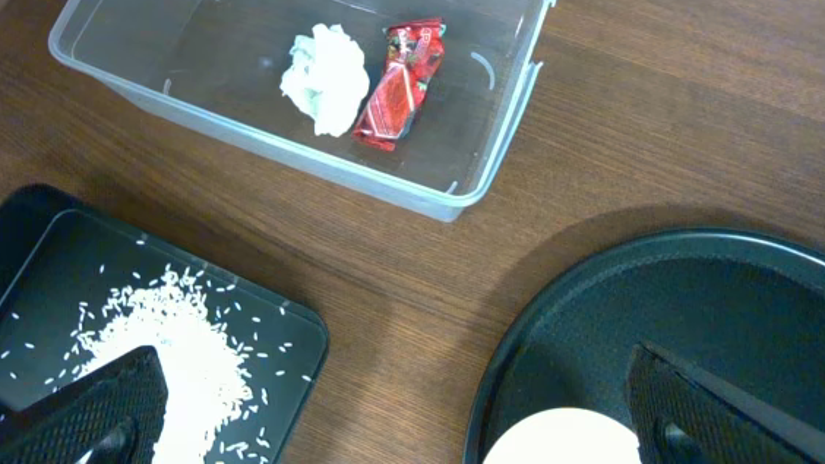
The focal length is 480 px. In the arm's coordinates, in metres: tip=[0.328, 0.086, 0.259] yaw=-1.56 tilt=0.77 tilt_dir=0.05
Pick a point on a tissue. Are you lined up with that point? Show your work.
Tissue: pixel (325, 81)
Where the gripper would land if lowered straight down: (409, 358)
Gap right in the picture ~ -0.065 m
Gap up in the picture ~ 0.207 m
Picture right, in the arm's axes = (cos(yaw), sin(yaw)) = (cos(-1.56), sin(-1.56)) = (0.011, -1.000)
Picture up, in the arm's axes = (-sin(yaw), cos(yaw)) = (1.000, 0.011)
Move = gap right * picture right + gap up * picture up = -0.065 * (0.011, -1.000) + 0.207 * (1.000, 0.011) = (0.206, 0.067) m
Target = tip + move = (0.328, 0.086) + (0.206, 0.067) = (0.534, 0.153) m
Distance to move = sqrt(0.206**2 + 0.067**2) = 0.217 m
Lined up (within 0.02 m)? 0.217 >= 0.02, so no
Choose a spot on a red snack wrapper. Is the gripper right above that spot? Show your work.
Red snack wrapper: pixel (416, 37)
Where the gripper would land if lowered straight down: (409, 358)
Gap right in the picture ~ 0.007 m
Gap up in the picture ~ 0.254 m
Picture right, in the arm's axes = (cos(yaw), sin(yaw)) = (cos(-1.56), sin(-1.56)) = (0.011, -1.000)
Picture up, in the arm's axes = (-sin(yaw), cos(yaw)) = (1.000, 0.011)
Move = gap right * picture right + gap up * picture up = 0.007 * (0.011, -1.000) + 0.254 * (1.000, 0.011) = (0.254, -0.004) m
Target = tip + move = (0.328, 0.086) + (0.254, -0.004) = (0.582, 0.082) m
Distance to move = sqrt(0.254**2 + (-0.004)**2) = 0.254 m
Lined up (within 0.02 m)? 0.254 >= 0.02, so no
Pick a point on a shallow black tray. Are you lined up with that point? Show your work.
Shallow black tray: pixel (737, 297)
Where the gripper would land if lowered straight down: (409, 358)
Gap right in the picture ~ 0.246 m
Gap up in the picture ~ 0.042 m
Picture right, in the arm's axes = (cos(yaw), sin(yaw)) = (cos(-1.56), sin(-1.56)) = (0.011, -1.000)
Picture up, in the arm's axes = (-sin(yaw), cos(yaw)) = (1.000, 0.011)
Move = gap right * picture right + gap up * picture up = 0.246 * (0.011, -1.000) + 0.042 * (1.000, 0.011) = (0.045, -0.246) m
Target = tip + move = (0.328, 0.086) + (0.045, -0.246) = (0.373, -0.160) m
Distance to move = sqrt(0.045**2 + (-0.246)**2) = 0.250 m
Lined up (within 0.02 m)? 0.250 >= 0.02, so no
